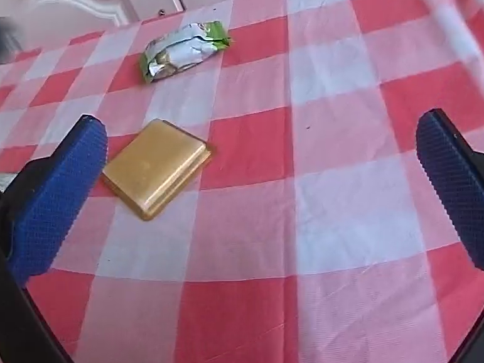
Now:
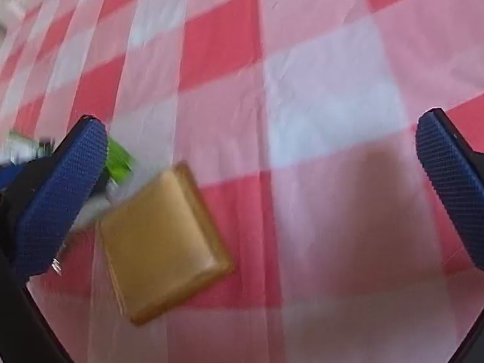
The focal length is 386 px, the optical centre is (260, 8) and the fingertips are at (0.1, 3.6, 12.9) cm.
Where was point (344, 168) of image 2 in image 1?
[366, 280]
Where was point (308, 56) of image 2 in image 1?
[338, 181]
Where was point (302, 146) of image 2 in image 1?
[328, 259]
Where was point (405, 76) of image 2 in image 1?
[425, 212]
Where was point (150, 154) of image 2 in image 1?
[163, 239]
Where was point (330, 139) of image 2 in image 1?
[355, 255]
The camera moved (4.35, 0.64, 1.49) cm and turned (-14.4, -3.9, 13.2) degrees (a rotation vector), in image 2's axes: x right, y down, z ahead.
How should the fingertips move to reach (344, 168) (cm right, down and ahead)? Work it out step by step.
Same point in image 1: (366, 280)
Lens distortion: too large to triangulate
Depth ≈ 13.0 cm
Right of the camera ≈ 3.1 cm
Down from the camera ≈ 5.9 cm
From the fingertips = (right, down, depth) - fingertips = (3.1, 5.9, 13.0) - (0.1, 3.6, 12.9) = (3.0, 2.3, 0.1) cm
Would closing now pinch that exact spot? no
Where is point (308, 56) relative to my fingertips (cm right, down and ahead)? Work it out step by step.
Same point in image 1: (338, 181)
Lens distortion: too large to triangulate
Depth ≈ 17.4 cm
Right of the camera = (x - centre x) * depth / focal length = (308 - 260) * 17.4 / 386 = 2.2 cm
Down from the camera = (y - centre y) * depth / focal length = (56 - 8) * 17.4 / 386 = 2.2 cm
From the fingertips = (right, down, depth) - fingertips = (2.2, 2.2, 17.4) - (0.1, 3.6, 12.9) = (2.1, -1.4, 4.5) cm
Would closing now pinch that exact spot? no
